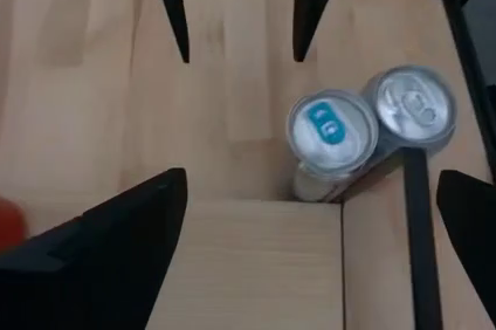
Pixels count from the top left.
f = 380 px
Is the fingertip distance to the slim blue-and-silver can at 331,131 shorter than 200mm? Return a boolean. true
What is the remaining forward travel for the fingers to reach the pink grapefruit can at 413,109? 0.130m
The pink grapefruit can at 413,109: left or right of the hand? right
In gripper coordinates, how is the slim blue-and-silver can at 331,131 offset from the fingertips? 0.017m right, 0.022m down, 0.103m forward
